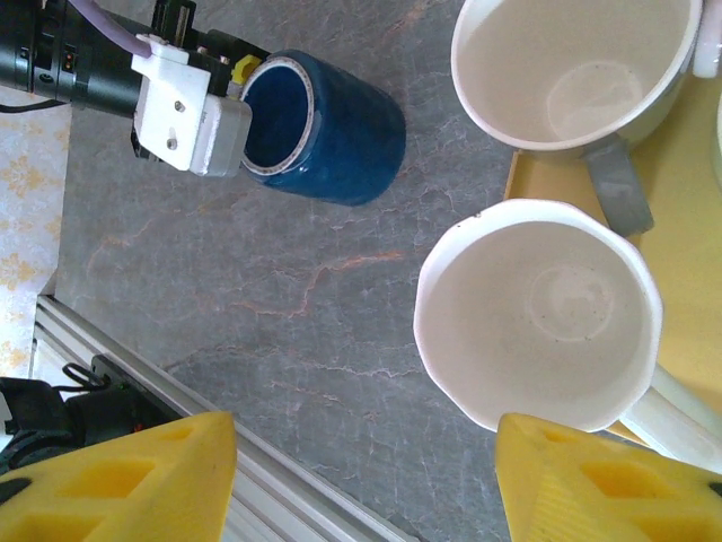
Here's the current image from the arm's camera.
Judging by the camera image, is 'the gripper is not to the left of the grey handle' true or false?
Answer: false
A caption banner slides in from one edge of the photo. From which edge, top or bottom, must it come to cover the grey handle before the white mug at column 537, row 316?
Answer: top
